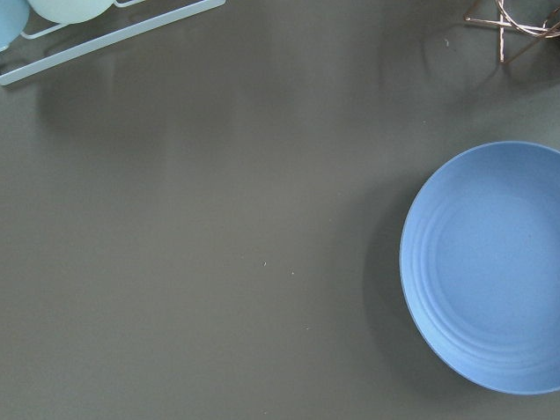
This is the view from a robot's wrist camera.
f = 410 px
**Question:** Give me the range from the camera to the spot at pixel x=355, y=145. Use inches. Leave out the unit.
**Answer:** 15.6

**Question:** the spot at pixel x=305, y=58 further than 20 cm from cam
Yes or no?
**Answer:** yes

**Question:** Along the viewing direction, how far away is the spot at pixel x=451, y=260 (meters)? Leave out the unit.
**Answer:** 0.390

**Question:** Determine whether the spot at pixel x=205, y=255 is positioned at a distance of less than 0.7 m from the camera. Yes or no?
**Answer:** yes

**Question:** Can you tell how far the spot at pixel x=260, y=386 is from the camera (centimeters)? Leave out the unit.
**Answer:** 36.5

